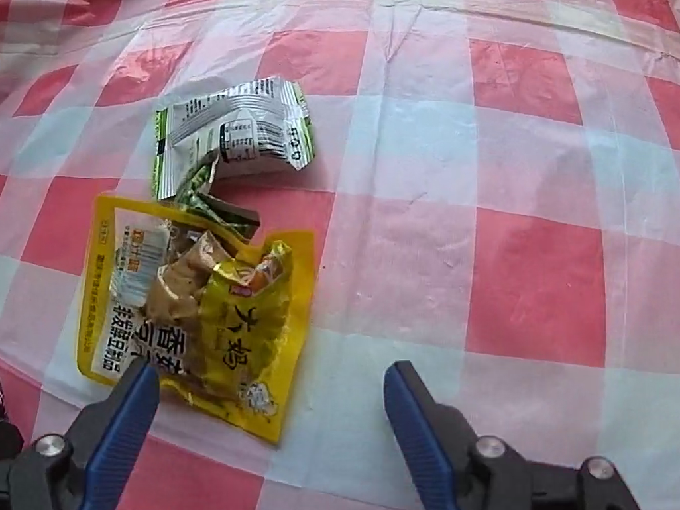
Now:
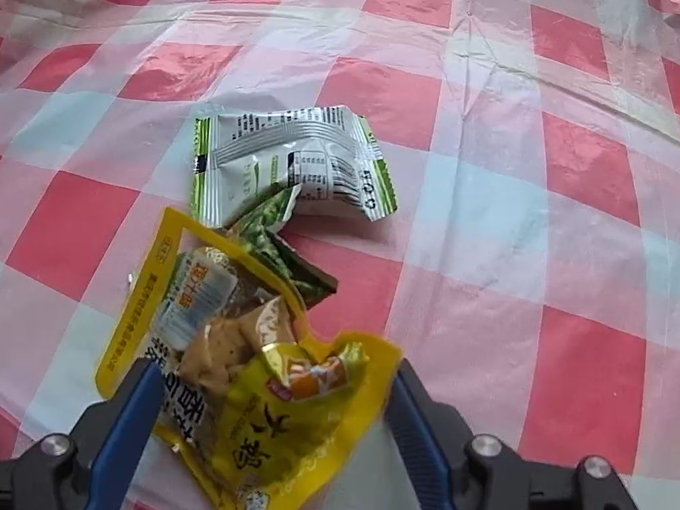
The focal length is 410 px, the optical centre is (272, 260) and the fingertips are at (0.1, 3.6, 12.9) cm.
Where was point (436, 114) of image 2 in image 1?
[362, 62]
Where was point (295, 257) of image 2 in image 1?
[222, 206]
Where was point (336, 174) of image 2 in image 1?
[262, 135]
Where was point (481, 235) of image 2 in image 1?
[409, 156]
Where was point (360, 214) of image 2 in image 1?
[287, 165]
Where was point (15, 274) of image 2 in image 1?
[29, 266]
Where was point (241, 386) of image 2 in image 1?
[209, 302]
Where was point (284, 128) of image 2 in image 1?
[219, 105]
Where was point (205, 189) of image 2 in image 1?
[163, 167]
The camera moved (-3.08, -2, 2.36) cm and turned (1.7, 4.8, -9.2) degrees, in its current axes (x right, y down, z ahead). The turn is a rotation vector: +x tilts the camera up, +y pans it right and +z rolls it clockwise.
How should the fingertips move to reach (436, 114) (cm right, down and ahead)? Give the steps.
Match in image 1: (362, 62)
Lens distortion: large, but it has little effect on this depth
Without the rotation = (362, 62) rotated by (-1.7, -4.8, 9.2) degrees = (354, 94)
Parallax in x = 354 - 436 = -82 px
Pixels from centre = 354 - 272 = 82 px
Depth = (focal length · move right - pixels from centre · move ahead) / parallax = (410 · (-3.08) - 82 · 2.36) / (-82) = (-1262.8 - 193.52) / (-82) = -1456.32 / (-82) = 17.8 cm
Right of the camera ≈ 7.9 cm
Down from the camera ≈ -7.0 cm
Offset = (right, down, depth) - fingertips = (7.9, -7.0, 17.8) - (0.1, 3.6, 12.9) = (7.8, -10.6, 4.9) cm
Between the fingers? no
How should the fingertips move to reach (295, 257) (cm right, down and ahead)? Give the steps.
Match in image 1: (222, 206)
Lens distortion: small
Without the rotation = (222, 206) rotated by (-1.7, -4.8, 9.2) degrees = (196, 208)
Parallax in x = 196 - 295 = -99 px
Pixels from centre = 196 - 272 = -76 px
Depth = (focal length · move right - pixels from centre · move ahead) / parallax = (410 · (-3.08) - (-76) · 2.36) / (-99) = (-1262.8 - (-179.36)) / (-99) = -1083.44 / (-99) = 10.9 cm
Right of the camera = (x - centre x) · depth / focal length = (295 - 272) · 10.9 / 410 = 0.6 cm
Down from the camera = (y - centre y) · depth / focal length = (257 - 260) · 10.9 / 410 = -0.1 cm
Offset = (right, down, depth) - fingertips = (0.6, -0.1, 10.9) - (0.1, 3.6, 12.9) = (0.5, -3.7, -2.0) cm
Between the fingers? no
